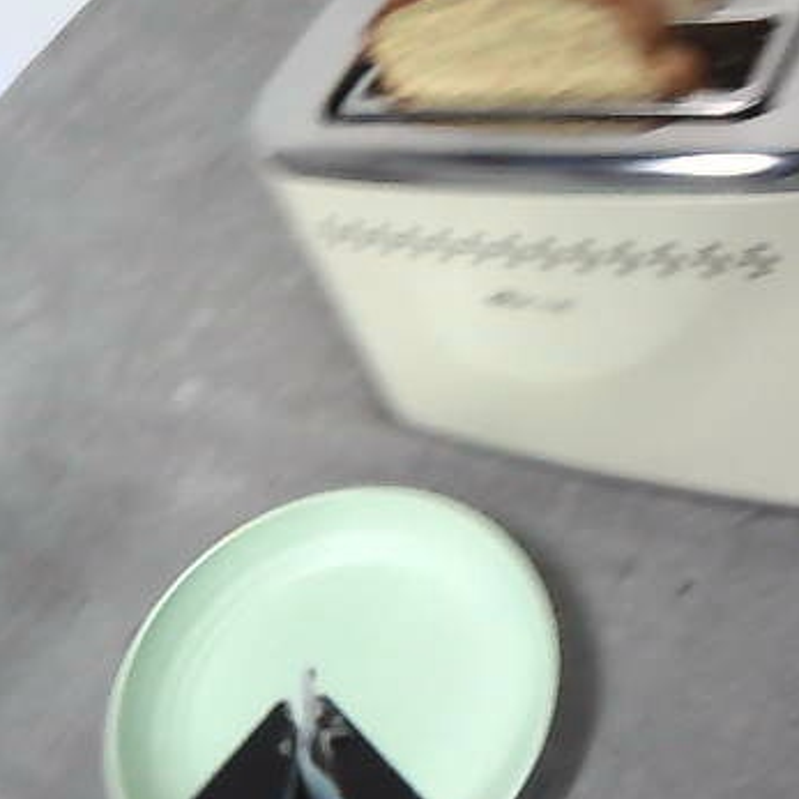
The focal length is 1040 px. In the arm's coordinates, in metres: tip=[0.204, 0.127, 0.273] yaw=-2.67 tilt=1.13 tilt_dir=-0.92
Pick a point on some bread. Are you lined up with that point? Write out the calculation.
Bread: at (463, 44)
Spot straight below the gripper: below the picture
Offset right in the picture ≈ 0.036 m
Offset up in the picture ≈ 0.286 m
Picture right, in the arm's axes = (cos(yaw), sin(yaw)) = (cos(-2.67), sin(-2.67)) = (-0.891, -0.454)
Picture up, in the arm's axes = (-sin(yaw), cos(yaw)) = (0.454, -0.891)
Move = offset right · picture right + offset up · picture up = 0.036 · (-0.891, -0.454) + 0.286 · (0.454, -0.891) = (0.098, -0.271) m
Goal = tip + move = (0.204, 0.127) + (0.098, -0.271) = (0.302, -0.144) m
Length of the move = √(0.098² + (-0.271)²) = 0.288 m
Lined up (within 0.02 m)? 0.288 ≥ 0.02, so no
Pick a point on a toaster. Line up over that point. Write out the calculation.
Toaster: at (740, 288)
Spot straight below the gripper: below the picture
Offset right in the picture ≈ 0.099 m
Offset up in the picture ≈ 0.199 m
Picture right, in the arm's axes = (cos(yaw), sin(yaw)) = (cos(-2.67), sin(-2.67)) = (-0.891, -0.454)
Picture up, in the arm's axes = (-sin(yaw), cos(yaw)) = (0.454, -0.891)
Move = offset right · picture right + offset up · picture up = 0.099 · (-0.891, -0.454) + 0.199 · (0.454, -0.891) = (0.002, -0.222) m
Goal = tip + move = (0.204, 0.127) + (0.002, -0.222) = (0.206, -0.095) m
Length of the move = √(0.002² + (-0.222)²) = 0.222 m
Lined up before moving (within 0.02 m)? 0.222 ≥ 0.02, so no
